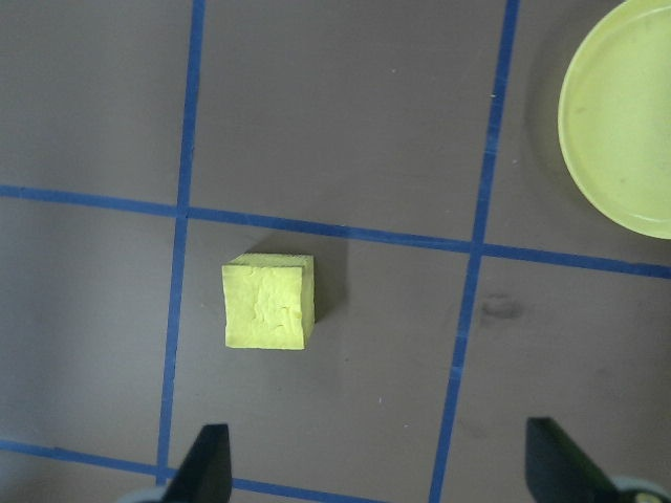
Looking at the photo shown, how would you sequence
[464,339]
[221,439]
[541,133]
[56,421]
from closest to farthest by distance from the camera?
[221,439], [541,133], [464,339], [56,421]

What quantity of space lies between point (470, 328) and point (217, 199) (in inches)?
9.31

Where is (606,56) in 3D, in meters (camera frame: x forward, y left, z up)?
(0.364, -0.201, 0.147)

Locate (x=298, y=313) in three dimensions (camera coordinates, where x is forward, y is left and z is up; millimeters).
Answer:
(351, 30, -46)

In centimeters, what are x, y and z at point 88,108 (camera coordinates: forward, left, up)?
(40.1, 20.8, 11.8)

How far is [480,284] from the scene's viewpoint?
0.398 m

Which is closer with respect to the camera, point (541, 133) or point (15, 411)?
point (541, 133)

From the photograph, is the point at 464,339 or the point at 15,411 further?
the point at 15,411

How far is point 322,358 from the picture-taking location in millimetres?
417

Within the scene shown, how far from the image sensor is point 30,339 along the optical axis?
0.434 meters

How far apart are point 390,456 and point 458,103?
0.997 feet

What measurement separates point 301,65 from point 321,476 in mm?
352

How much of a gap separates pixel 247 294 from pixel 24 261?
0.223 meters

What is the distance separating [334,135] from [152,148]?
152 mm

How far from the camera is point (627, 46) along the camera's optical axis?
0.362 meters

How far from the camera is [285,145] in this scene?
1.292ft

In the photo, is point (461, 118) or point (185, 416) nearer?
point (461, 118)

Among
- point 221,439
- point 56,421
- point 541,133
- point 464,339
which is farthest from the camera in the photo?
point 56,421

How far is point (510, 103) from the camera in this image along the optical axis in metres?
0.377

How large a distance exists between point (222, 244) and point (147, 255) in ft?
0.220

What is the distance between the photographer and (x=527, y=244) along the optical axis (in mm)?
391

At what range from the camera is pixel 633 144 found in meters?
0.372

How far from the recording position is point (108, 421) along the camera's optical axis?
44.0 centimetres
